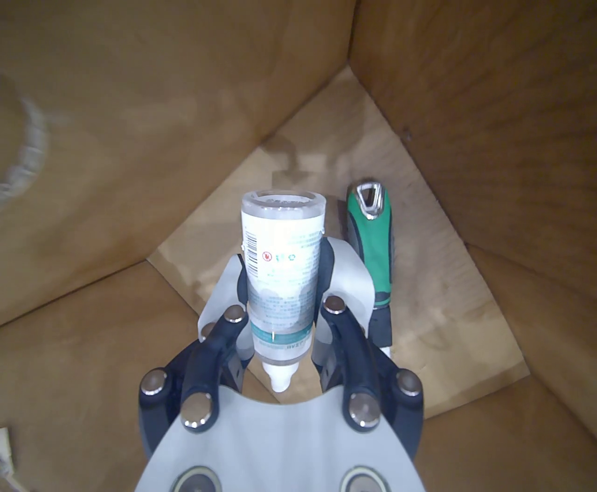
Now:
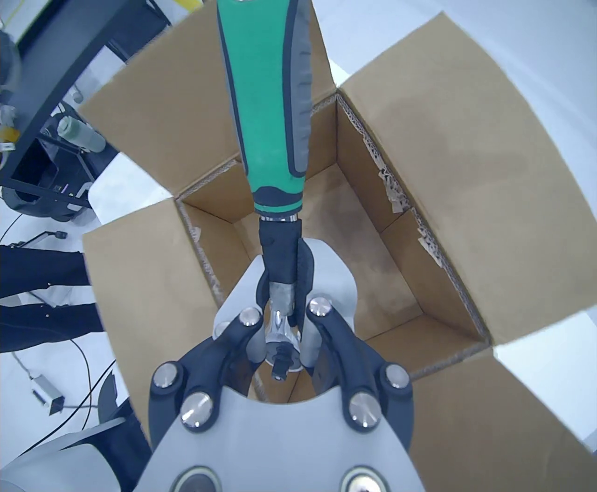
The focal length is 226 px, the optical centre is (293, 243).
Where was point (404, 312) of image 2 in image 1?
[486, 373]
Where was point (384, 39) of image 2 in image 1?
out of view
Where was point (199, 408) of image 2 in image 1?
on the gripper
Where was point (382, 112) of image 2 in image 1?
out of view
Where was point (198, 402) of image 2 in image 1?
on the gripper
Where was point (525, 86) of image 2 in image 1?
out of view
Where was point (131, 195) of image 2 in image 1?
out of view
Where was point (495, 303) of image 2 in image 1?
out of view
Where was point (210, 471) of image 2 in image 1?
on the gripper
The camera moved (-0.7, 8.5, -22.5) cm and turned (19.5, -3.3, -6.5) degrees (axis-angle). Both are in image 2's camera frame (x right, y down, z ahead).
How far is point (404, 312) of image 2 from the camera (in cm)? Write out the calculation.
In image 1: (486, 373)
Lens distortion: too large to triangulate
Depth by eye ≈ 35.5 cm
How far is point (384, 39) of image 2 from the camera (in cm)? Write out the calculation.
In image 1: out of view, so can't triangulate
Depth by eye ≈ 103.5 cm
